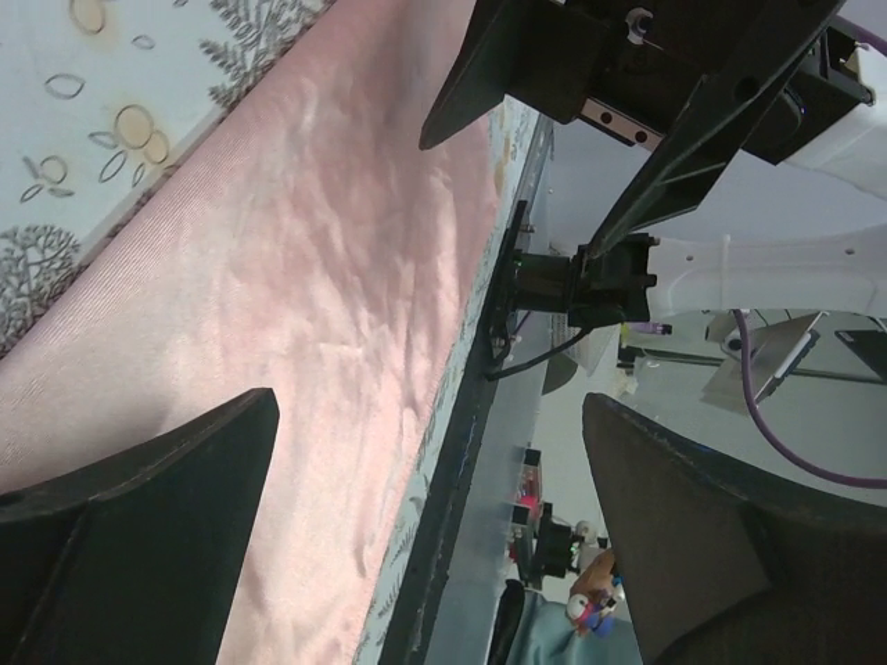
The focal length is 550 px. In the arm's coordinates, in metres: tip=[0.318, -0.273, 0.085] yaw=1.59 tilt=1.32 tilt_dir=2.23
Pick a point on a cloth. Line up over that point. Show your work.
Cloth: at (302, 259)
Going straight down, the gripper lands at: (221, 376)
Offset right in the picture ~ 0.048 m
Offset up in the picture ~ 0.031 m
Picture right, in the arm's axes = (cos(yaw), sin(yaw)) = (cos(1.59), sin(1.59)) = (-0.019, 1.000)
Picture up, in the arm's axes = (-sin(yaw), cos(yaw)) = (-1.000, -0.019)
Move = offset right * picture right + offset up * picture up = 0.048 * (-0.019, 1.000) + 0.031 * (-1.000, -0.019) = (-0.032, 0.047) m
New position = tip + move = (0.318, -0.273) + (-0.032, 0.047) = (0.286, -0.226) m
Length of the move = sqrt((-0.032)**2 + 0.047**2) = 0.057 m
Lined up already (within 0.02 m)? 0.057 >= 0.02, so no
